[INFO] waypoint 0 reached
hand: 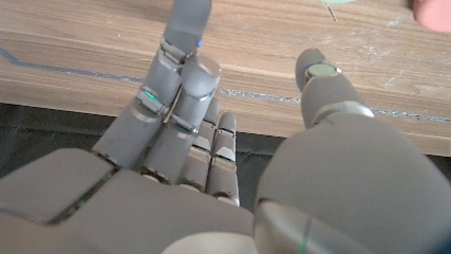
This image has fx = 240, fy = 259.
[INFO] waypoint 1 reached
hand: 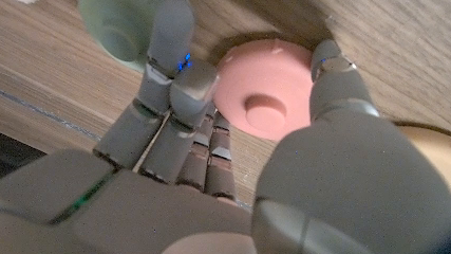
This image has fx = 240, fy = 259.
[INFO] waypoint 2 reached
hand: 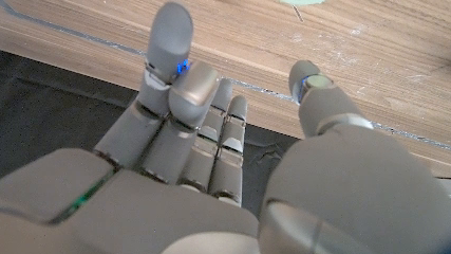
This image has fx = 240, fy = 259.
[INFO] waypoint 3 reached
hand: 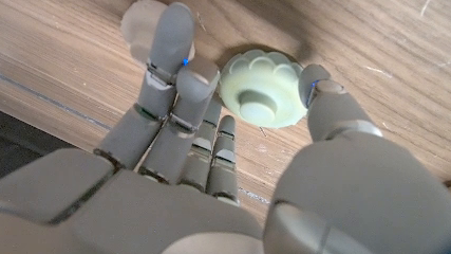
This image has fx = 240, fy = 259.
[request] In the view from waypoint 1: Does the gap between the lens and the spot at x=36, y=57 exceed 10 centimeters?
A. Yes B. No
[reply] A.
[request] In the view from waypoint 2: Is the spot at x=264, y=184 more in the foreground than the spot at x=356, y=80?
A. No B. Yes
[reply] A.
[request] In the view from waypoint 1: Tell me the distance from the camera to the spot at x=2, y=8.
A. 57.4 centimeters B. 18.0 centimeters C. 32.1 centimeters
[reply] B.
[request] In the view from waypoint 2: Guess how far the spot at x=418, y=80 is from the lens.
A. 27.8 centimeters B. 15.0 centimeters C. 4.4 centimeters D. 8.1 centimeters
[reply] A.
